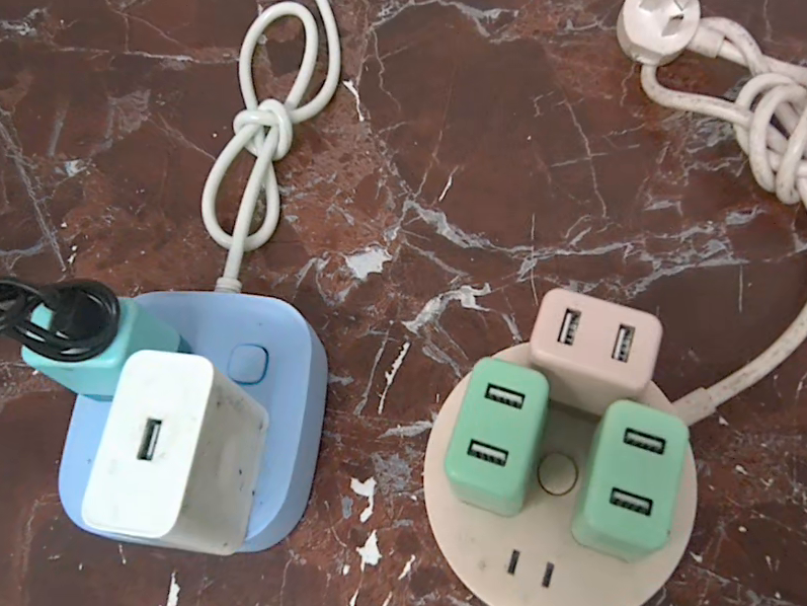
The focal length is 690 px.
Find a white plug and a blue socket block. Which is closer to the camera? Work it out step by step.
White plug: at (180, 451), depth: about 21.6 cm
Blue socket block: at (247, 332), depth: about 28.9 cm
Comparison: 21.6 < 28.9
Closer to the camera: white plug
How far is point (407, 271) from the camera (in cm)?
32.4
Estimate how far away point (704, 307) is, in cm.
30.3
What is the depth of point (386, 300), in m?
0.32
